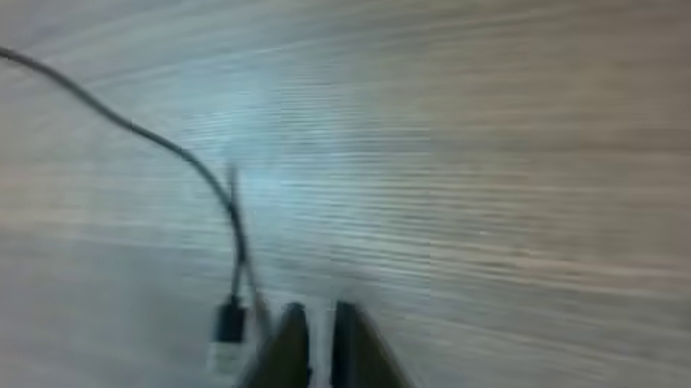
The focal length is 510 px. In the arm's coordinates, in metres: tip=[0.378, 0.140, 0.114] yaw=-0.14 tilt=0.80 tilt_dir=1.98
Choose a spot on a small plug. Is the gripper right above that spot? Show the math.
Small plug: pixel (229, 331)
Spot straight below the gripper: (472, 291)
Error right in the image ≈ -0.117 m
Error up in the image ≈ -0.023 m
Image right, in the arm's axes = (cos(yaw), sin(yaw)) = (cos(-0.14), sin(-0.14)) = (0.990, -0.140)
Image up, in the arm's axes = (-sin(yaw), cos(yaw)) = (0.140, 0.990)
Move = error right × image right + error up × image up = -0.117 × (0.990, -0.140) + (-0.023) × (0.140, 0.990) = (-0.119, -0.006) m
Goal = tip + move = (0.378, 0.140) + (-0.119, -0.006) = (0.259, 0.134) m
Length of the move = √((-0.119)² + (-0.006)²) = 0.119 m
Lined up (within 0.02 m)? 0.119 ≥ 0.02, so no
